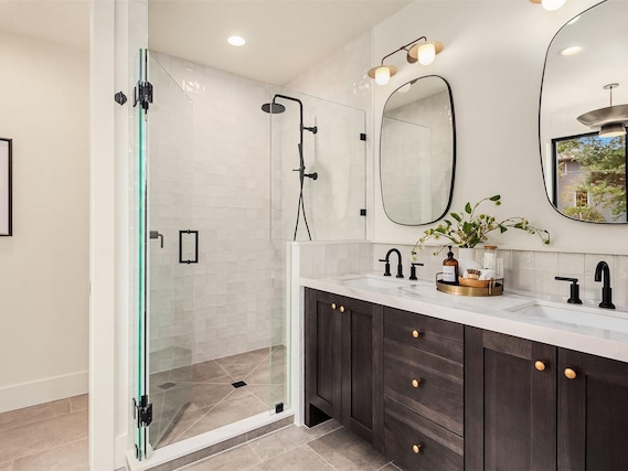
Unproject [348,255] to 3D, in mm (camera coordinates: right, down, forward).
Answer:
(242, 140, 2553)

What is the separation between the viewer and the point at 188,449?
192 centimetres

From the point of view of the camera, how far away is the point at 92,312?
1875 millimetres

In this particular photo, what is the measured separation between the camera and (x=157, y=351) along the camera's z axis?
2.00 m

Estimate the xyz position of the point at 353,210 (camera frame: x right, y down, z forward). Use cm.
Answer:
(30, -19, 277)

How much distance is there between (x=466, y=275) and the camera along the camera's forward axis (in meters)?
1.80

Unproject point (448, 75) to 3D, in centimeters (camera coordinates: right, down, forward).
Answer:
(82, -98, 221)

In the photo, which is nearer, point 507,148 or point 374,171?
point 507,148

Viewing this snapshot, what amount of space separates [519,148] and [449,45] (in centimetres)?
83

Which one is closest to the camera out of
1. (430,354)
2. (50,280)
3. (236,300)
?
(430,354)

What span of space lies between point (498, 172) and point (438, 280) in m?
0.66

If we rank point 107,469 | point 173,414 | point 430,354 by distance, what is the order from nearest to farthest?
point 430,354 < point 107,469 < point 173,414

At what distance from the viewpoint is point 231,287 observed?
340cm

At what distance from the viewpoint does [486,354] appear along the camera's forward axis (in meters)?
1.35

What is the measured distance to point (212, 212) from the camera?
3289 millimetres

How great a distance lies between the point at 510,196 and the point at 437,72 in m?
0.95

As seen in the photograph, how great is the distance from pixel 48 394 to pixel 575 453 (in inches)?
128

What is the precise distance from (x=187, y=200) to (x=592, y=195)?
2.30m

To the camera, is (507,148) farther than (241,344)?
No

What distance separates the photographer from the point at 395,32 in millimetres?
2550

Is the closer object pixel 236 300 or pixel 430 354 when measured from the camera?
pixel 430 354

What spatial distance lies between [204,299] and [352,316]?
1.78 metres

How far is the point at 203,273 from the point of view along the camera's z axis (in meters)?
3.25
